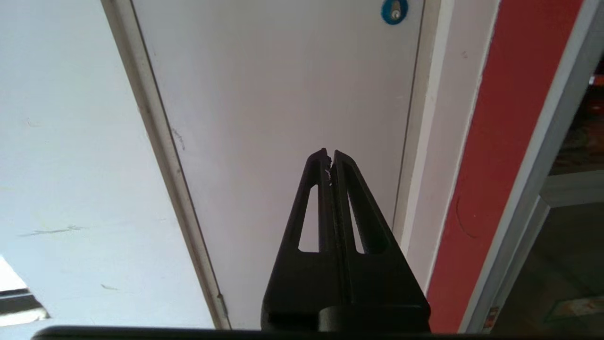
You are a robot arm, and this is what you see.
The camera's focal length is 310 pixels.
Input: Figure out whether point 550,221 or point 135,308 is nearer the camera. Format: JSON
Output: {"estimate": "point 550,221"}
Input: When you look at this photo, can you tell me which of the two, point 215,248 or point 367,87, is positioned farther away from the camera that took it? Format: JSON
Output: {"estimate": "point 215,248"}
Input: Compute the depth of point 410,123 in camera coordinates. Use centimetres. Format: JSON
Output: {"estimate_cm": 68.9}
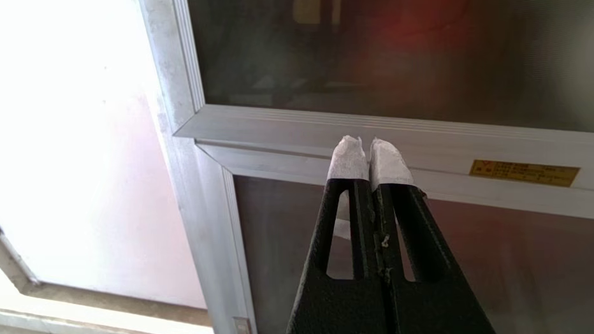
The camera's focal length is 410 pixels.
Input: Figure out whether point 33,163 or point 429,158 is nearer the camera. Format: JSON
Output: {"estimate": "point 429,158"}
Input: When you look at this photo, can you tell me which of the two, point 549,162 or point 566,333, is positioned farther away from the camera that took it? Format: JSON
Output: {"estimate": "point 566,333"}
Input: Compute the depth of point 189,200 in camera coordinates. Use centimetres. Format: JSON
Output: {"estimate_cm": 45.7}
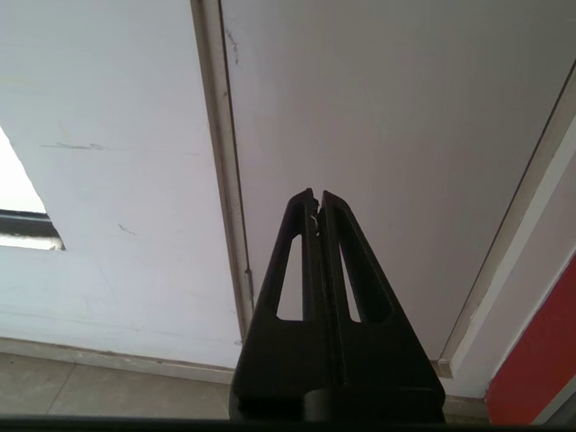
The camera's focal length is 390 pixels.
Input: Figure out whether point 19,109 or point 201,344 is nearer the camera. Format: JSON
Output: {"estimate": "point 19,109"}
Input: When you look at this photo, can you tell me which of the two, point 93,263 or point 551,327, is positioned farther away from the camera that took it? Format: JSON
Output: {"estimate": "point 93,263"}
Input: Compute the depth of point 119,342 in camera coordinates. Use centimetres. Format: JSON
Output: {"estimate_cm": 114.1}
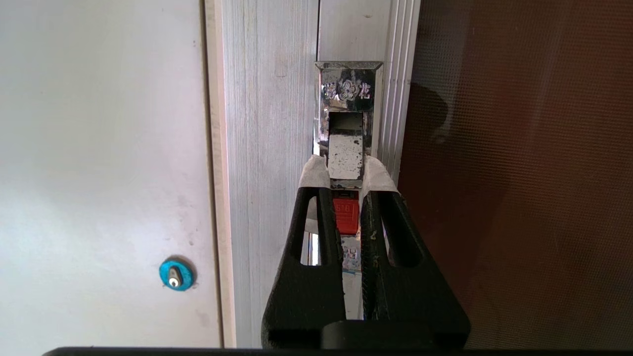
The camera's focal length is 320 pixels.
Input: When you look at this photo, can you tell me which of the two, point 20,306 or point 112,129, is positioned farther away from the camera that took it? Format: JSON
Output: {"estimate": "point 20,306"}
Input: Compute the depth of point 135,76 in camera coordinates. Use centimetres. Format: JSON
Output: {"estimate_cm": 34.7}
